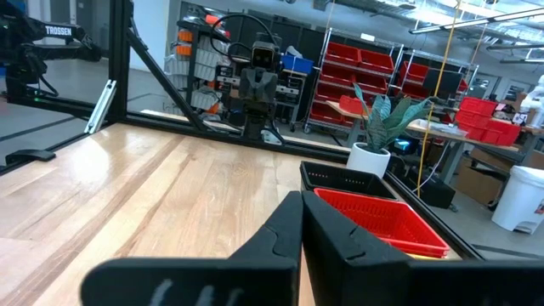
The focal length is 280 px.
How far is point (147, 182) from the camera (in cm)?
46.5
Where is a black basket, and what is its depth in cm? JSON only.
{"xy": [321, 175], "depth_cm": 54.2}
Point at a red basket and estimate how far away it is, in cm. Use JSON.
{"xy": [386, 217], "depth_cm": 42.0}
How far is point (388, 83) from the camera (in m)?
4.207
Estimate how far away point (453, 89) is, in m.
3.865
